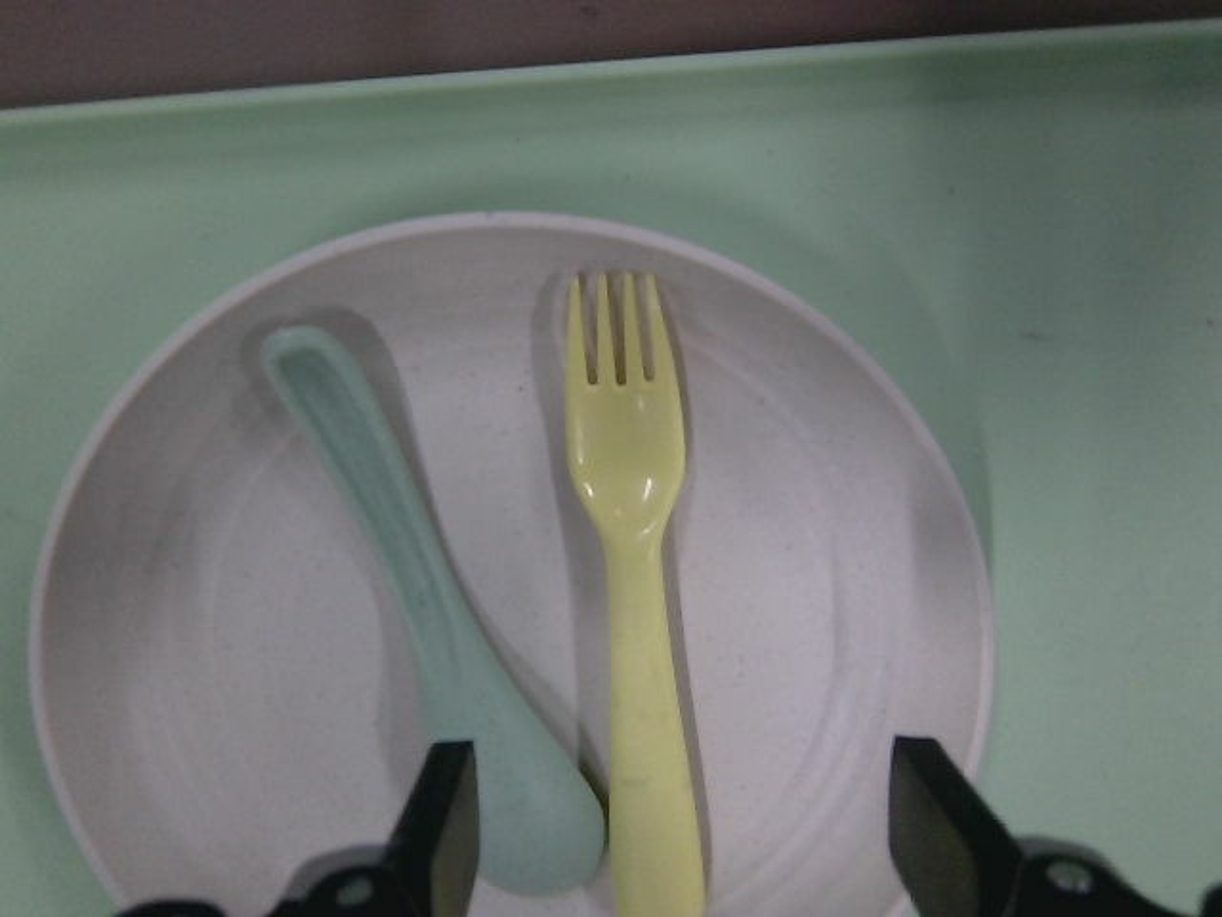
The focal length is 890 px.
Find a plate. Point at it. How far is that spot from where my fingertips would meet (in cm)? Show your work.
Where the fingertips would meet: pixel (680, 781), depth ≈ 16.0 cm
Plate: pixel (226, 715), depth ≈ 20.7 cm
Ahead = object depth − fingertip depth = 20.7 − 16.0 = 4.7 cm
Right of the fingertips ≈ -10.3 cm
Down from the fingertips ≈ 0.1 cm
Straight-line distance = √(ahead² + right² + down²) = √(4.7² + (-10.3)² + 0.1²) = 11.3 cm
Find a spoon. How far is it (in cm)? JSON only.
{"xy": [541, 812], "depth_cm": 21.5}
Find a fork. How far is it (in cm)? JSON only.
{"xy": [621, 400], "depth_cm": 18.9}
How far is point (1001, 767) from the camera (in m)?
0.223
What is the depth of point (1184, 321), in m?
0.204
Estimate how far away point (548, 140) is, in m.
0.188
